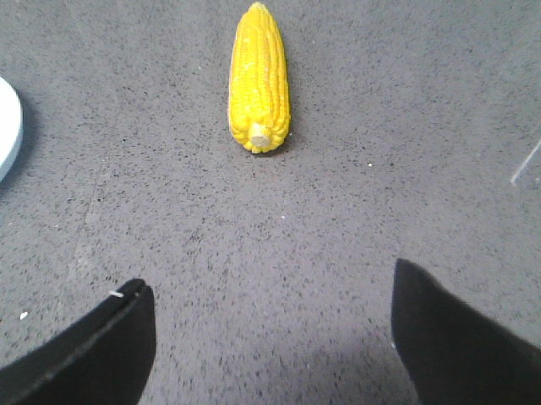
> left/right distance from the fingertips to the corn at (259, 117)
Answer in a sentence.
The horizontal offset in the image from the tool tip to the corn at (259, 117) is 0.4 in to the left.
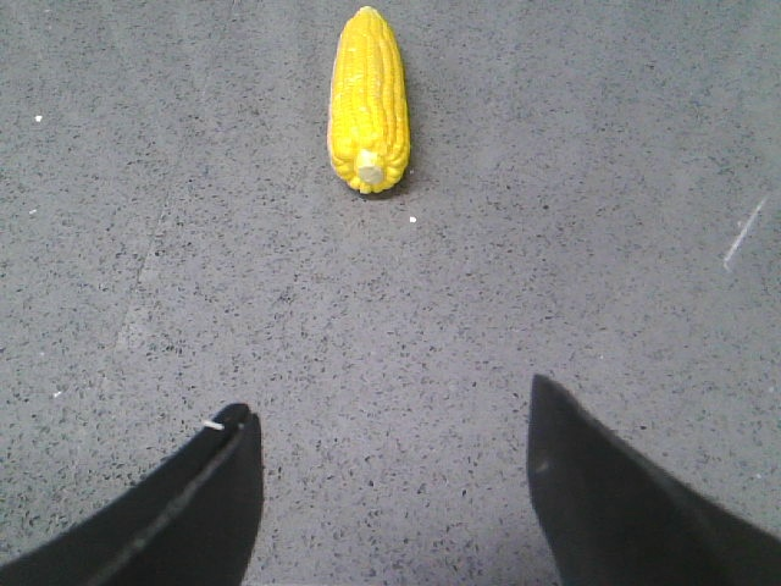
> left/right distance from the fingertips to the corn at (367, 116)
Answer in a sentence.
The horizontal offset in the image from the tool tip to the corn at (367, 116) is 0.6 in to the left.
